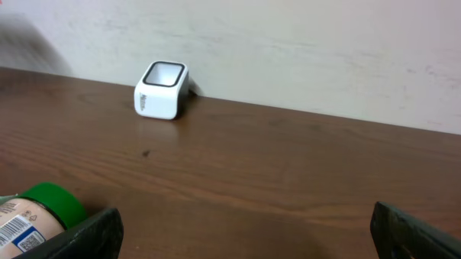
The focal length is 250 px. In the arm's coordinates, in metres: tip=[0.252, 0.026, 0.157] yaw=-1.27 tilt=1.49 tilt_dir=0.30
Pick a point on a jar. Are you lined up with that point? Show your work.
Jar: at (43, 212)
Spot straight below the gripper: below the image
Offset right in the image ≈ -0.167 m
Offset up in the image ≈ 0.086 m
Image right, in the arm's axes = (cos(yaw), sin(yaw)) = (cos(-1.27), sin(-1.27)) = (0.296, -0.955)
Image up, in the arm's axes = (-sin(yaw), cos(yaw)) = (0.955, 0.296)
Move = offset right · image right + offset up · image up = -0.167 · (0.296, -0.955) + 0.086 · (0.955, 0.296) = (0.033, 0.185) m
Goal = tip + move = (0.252, 0.026) + (0.033, 0.185) = (0.285, 0.211) m
Length of the move = √(0.033² + 0.185²) = 0.188 m
Lined up (within 0.02 m)? 0.188 ≥ 0.02, so no
